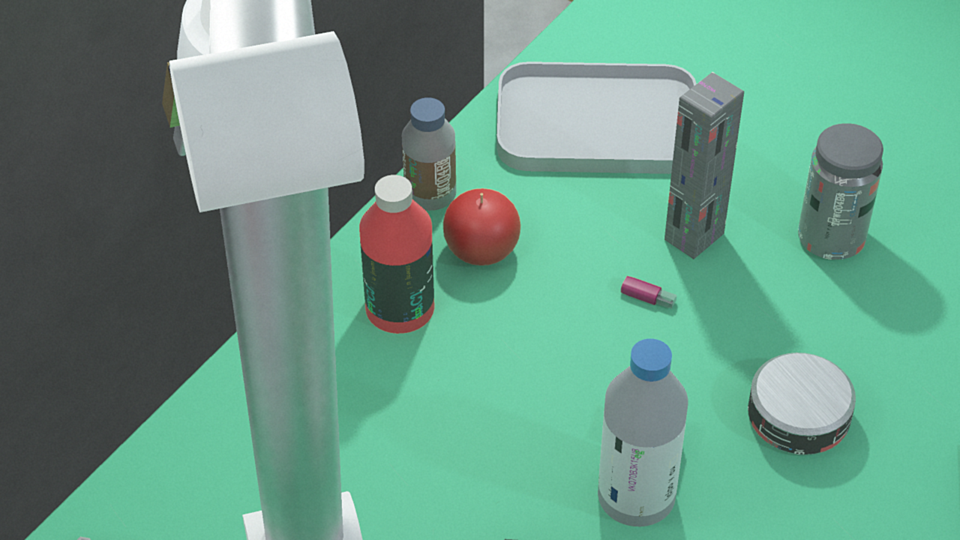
The bottle at (397, 259) nearer to the lens than the tray at (589, 116)?
a: No
b: Yes

b

Give an estimate of the distance between the surface at (607, 437) and the can at (801, 403).
a: 0.2 meters
b: 0.4 meters

a

How far is the box at (703, 164) from me, looking through this camera?
a: 3.0 meters
b: 1.6 meters

b

